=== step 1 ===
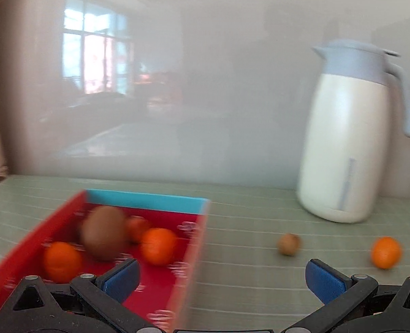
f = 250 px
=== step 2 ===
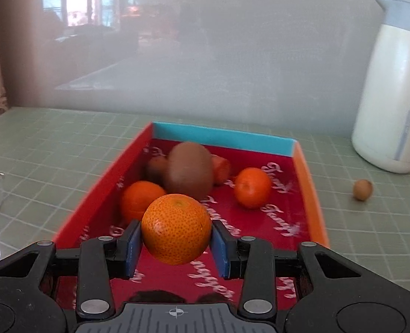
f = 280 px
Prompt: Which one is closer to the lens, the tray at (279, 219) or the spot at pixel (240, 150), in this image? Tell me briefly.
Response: The tray at (279, 219) is closer.

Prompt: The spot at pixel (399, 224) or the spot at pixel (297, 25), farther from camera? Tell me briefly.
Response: The spot at pixel (297, 25) is deeper.

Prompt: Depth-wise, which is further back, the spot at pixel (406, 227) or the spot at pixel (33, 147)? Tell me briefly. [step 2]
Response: The farther one is the spot at pixel (33, 147).

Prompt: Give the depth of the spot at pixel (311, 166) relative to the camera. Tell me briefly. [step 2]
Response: 14.2 inches from the camera.

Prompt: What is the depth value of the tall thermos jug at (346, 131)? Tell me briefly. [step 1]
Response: Around 11.6 inches.

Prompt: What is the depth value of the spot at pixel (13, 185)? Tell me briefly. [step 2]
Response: 10.6 inches or so.

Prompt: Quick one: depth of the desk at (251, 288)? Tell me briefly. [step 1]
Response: The depth is 8.8 inches.

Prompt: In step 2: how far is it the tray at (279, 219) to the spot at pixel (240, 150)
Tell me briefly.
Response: That's roughly 3.4 inches.

